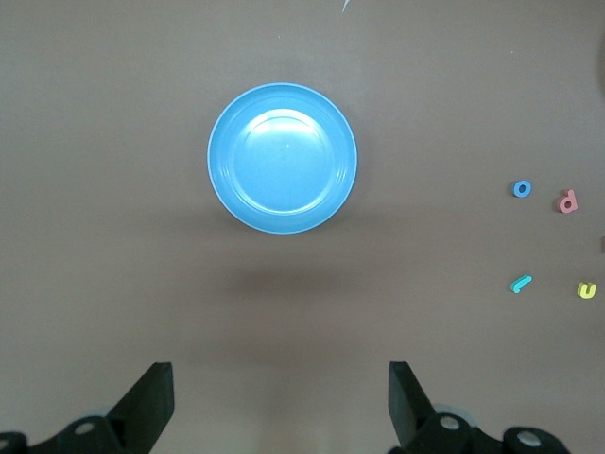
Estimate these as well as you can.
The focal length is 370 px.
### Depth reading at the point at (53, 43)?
18.1 inches

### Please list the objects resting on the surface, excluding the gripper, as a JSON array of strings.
["blue plate", "small blue ring-shaped letter", "small pink letter", "small light blue letter", "small yellow letter"]

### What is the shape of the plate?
The plate is round.

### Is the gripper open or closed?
Open.

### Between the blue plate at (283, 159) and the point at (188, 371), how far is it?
14.3 inches

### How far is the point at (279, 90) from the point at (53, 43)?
11.4 inches

